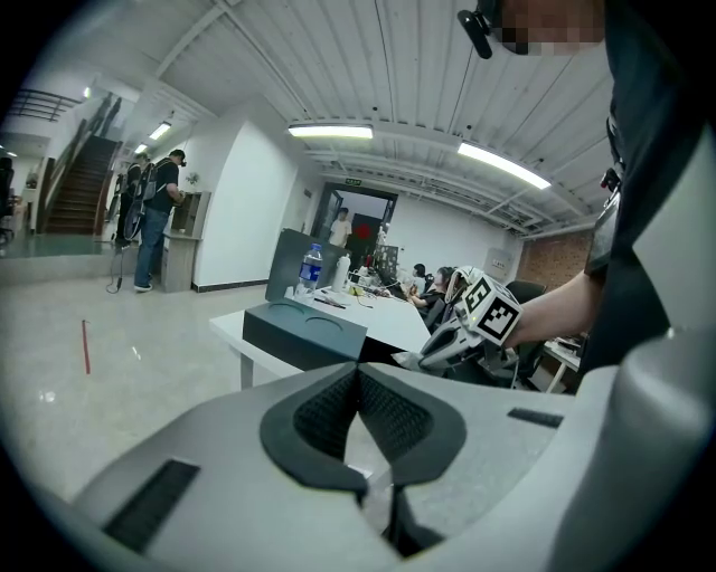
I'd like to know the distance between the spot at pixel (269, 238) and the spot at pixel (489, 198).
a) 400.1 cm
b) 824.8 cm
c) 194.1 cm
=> a
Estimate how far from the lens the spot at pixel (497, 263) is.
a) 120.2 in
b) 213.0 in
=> a
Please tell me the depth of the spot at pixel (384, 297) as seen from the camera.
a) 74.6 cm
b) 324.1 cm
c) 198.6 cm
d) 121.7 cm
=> d
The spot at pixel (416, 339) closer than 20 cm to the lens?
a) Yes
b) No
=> b
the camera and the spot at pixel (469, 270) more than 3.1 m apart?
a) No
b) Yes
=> a
